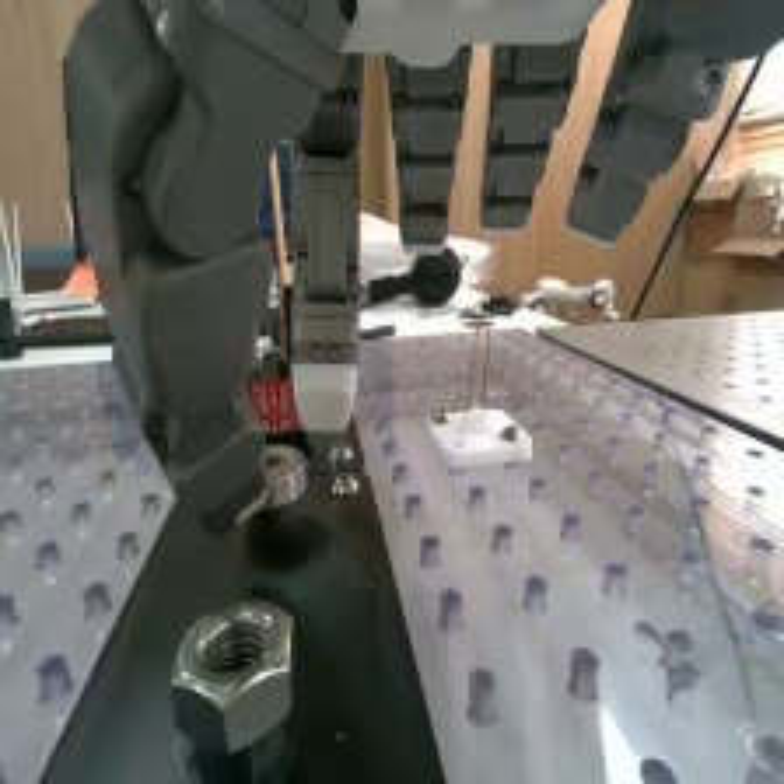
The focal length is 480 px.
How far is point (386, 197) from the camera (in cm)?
253.8
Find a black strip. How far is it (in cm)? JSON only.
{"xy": [358, 684], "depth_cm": 9.7}
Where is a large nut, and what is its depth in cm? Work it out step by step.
Location: (239, 698)
Edges: (173, 677), (292, 677)
Size in the image = 292 − 173 = 119 px
Physical size ≈ 1.8 cm
Depth = focal length × physical size ÷ size in the image = 480 × 1.8 ÷ 119 = 7.3 cm
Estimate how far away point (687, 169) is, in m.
2.841
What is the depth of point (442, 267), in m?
0.997
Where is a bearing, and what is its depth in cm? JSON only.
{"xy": [285, 474], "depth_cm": 14.0}
